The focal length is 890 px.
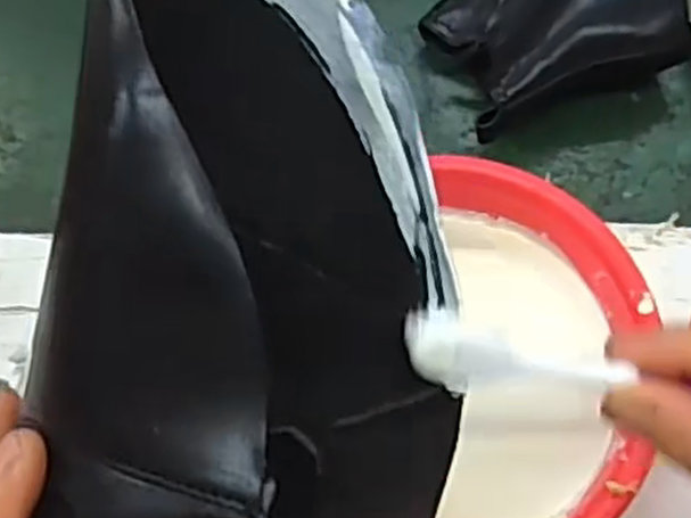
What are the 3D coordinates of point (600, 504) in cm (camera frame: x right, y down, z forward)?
(10.6, 10.1, 35.7)

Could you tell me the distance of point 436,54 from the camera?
1.933 ft

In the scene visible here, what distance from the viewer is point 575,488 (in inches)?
15.30

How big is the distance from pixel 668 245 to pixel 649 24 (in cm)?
14.5

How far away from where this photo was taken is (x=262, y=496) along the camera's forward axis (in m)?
0.201

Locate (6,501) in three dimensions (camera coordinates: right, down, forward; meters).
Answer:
(-0.075, 0.055, 0.212)

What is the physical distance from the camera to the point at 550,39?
1.707 ft

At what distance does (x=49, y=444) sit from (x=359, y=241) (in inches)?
4.04

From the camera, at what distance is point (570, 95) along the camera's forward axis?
568mm

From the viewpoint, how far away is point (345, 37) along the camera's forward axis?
0.266m

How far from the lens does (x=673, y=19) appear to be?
53.2 cm

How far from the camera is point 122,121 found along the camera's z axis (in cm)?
20.2

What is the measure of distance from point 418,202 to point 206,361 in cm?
9.4

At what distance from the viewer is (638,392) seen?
26.0 cm

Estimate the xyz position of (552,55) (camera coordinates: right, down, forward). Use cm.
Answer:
(12.6, -12.1, 51.5)
